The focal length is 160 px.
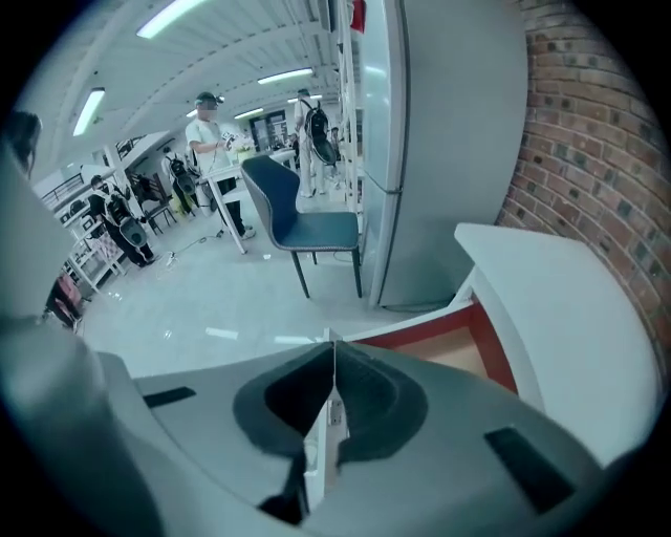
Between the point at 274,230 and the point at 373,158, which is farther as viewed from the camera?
the point at 274,230

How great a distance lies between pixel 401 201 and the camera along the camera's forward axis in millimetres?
478

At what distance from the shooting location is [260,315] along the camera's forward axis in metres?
0.939

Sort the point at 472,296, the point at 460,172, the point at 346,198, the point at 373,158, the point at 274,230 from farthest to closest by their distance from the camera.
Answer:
1. the point at 346,198
2. the point at 274,230
3. the point at 373,158
4. the point at 460,172
5. the point at 472,296

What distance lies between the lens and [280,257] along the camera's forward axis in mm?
1330

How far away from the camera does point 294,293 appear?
41.40 inches

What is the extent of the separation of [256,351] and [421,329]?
861 millimetres

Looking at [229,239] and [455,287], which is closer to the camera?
[455,287]

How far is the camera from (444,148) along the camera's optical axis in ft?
1.139

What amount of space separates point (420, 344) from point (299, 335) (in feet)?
2.266

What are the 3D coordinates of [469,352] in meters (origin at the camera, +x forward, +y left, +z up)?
(0.243, -0.278, -0.177)

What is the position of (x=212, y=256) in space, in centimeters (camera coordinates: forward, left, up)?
(143.2, 129.3, 11.2)

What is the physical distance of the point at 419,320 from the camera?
26.7 centimetres

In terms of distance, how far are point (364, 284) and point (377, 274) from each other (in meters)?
0.356

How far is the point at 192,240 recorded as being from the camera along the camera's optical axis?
5.703 ft

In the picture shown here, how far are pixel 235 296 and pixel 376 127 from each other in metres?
1.284

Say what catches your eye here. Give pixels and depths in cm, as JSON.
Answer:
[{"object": "blue chair", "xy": [304, 216], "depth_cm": 92.0}, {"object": "grey refrigerator", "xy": [440, 148], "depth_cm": 34.9}]

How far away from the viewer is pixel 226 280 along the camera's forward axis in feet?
3.851
